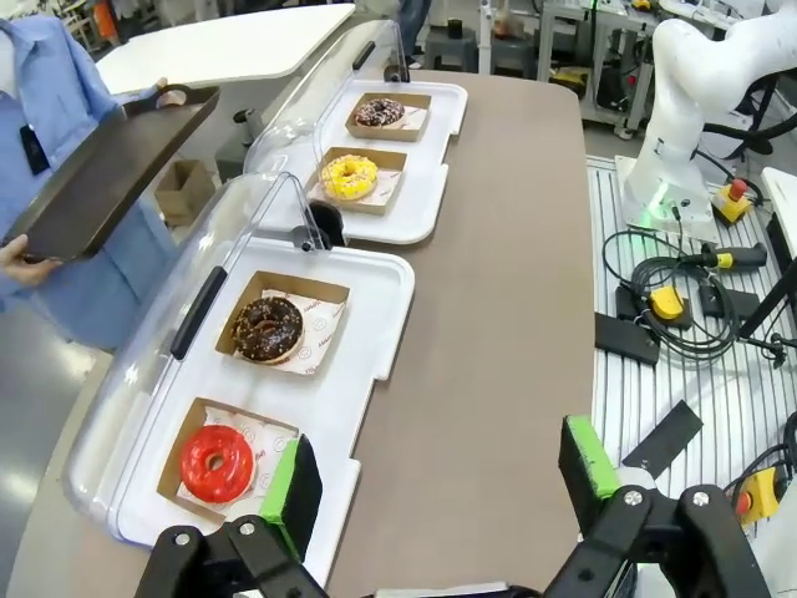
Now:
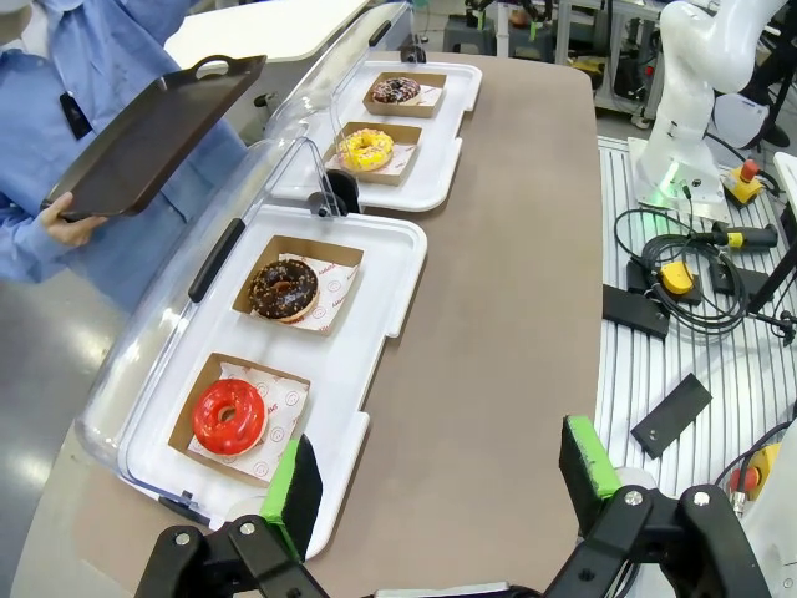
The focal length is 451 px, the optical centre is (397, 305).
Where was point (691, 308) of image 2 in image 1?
[681, 333]
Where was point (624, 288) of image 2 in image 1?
[613, 315]
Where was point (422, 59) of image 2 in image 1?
[406, 78]
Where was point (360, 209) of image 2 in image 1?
[345, 242]
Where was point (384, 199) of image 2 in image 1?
[369, 231]
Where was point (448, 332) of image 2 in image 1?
[438, 372]
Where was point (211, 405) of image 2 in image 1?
[197, 453]
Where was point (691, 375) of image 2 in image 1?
[682, 402]
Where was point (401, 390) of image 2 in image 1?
[391, 434]
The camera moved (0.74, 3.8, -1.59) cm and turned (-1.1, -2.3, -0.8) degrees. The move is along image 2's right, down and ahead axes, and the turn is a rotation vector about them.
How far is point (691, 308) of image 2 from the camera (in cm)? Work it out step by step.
Match in image 1: (681, 333)
Lens distortion: too large to triangulate
Depth ≈ 67.6 cm
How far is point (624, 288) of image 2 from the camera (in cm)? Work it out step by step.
Match in image 1: (613, 315)
Lens distortion: too large to triangulate
Depth ≈ 72.2 cm
